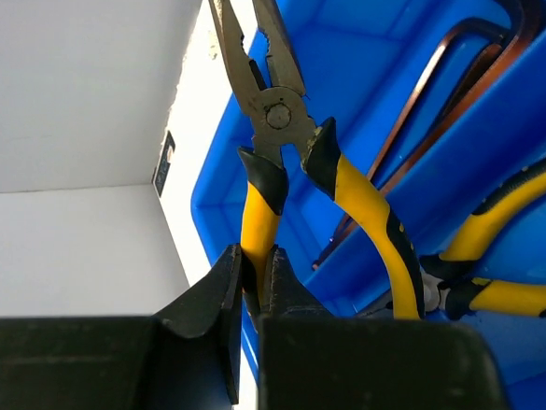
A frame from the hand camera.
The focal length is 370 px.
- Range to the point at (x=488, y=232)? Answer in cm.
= 15.4
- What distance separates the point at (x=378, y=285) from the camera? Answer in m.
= 0.214
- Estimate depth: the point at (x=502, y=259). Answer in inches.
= 6.3
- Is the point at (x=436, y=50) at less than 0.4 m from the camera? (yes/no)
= yes
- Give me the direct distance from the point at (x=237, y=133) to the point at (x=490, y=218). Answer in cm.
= 12.4
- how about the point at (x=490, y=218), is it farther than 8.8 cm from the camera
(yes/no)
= yes
